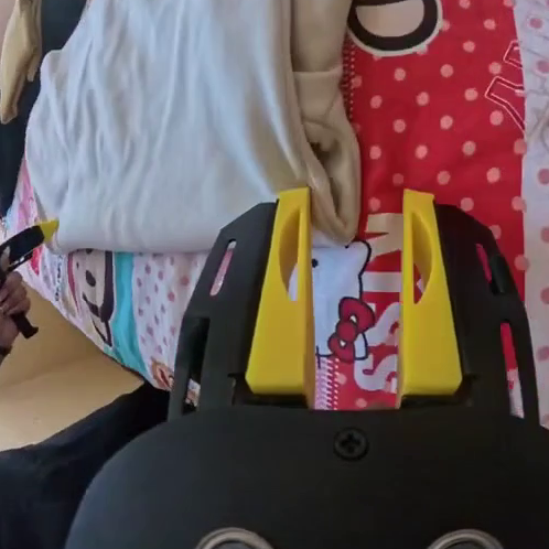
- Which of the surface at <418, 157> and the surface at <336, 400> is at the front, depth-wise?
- the surface at <418, 157>
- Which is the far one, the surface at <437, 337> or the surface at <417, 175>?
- the surface at <417, 175>
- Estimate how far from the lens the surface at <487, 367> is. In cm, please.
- 5.8 centimetres
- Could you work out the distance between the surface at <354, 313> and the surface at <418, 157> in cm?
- 10.1 centimetres
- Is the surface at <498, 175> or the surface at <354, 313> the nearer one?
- the surface at <498, 175>
